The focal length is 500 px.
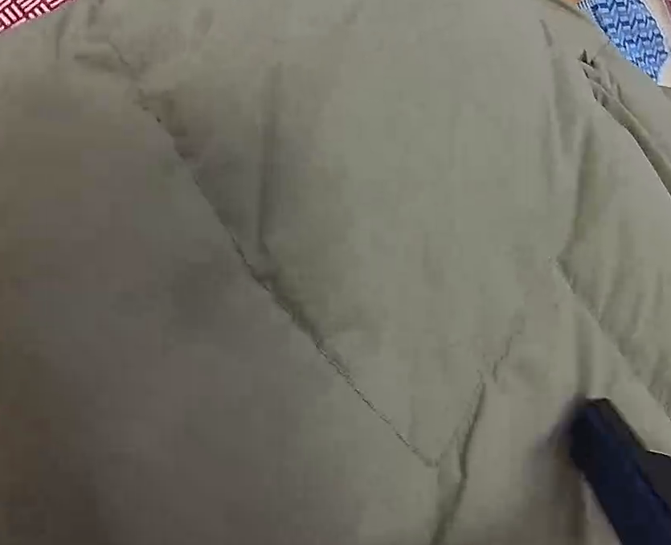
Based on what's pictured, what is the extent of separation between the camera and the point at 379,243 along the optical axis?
9.8 cm

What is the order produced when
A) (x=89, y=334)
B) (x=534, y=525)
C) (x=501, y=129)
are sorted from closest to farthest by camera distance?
1. (x=89, y=334)
2. (x=534, y=525)
3. (x=501, y=129)

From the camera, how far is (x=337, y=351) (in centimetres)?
9.3

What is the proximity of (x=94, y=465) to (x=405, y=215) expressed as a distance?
0.246 feet

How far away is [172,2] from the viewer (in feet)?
0.30

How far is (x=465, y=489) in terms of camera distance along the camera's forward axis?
0.09m

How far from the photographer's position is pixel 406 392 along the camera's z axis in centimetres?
9.5

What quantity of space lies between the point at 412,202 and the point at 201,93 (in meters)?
0.05

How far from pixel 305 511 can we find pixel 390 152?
7.2 cm

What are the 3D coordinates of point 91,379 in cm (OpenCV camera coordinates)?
(-3.9, 1.7, 7.2)

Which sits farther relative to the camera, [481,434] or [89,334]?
[481,434]

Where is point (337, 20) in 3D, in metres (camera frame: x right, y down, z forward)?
(-0.001, -0.056, 0.101)

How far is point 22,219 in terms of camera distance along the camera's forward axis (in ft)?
0.23

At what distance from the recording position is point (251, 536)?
0.247 ft

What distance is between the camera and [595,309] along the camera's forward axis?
0.379 feet

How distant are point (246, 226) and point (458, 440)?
2.36 inches

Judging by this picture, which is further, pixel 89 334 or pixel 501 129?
pixel 501 129

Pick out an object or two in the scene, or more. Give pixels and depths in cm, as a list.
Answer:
- puffy olive quilted jacket (299, 237): 9.3 cm
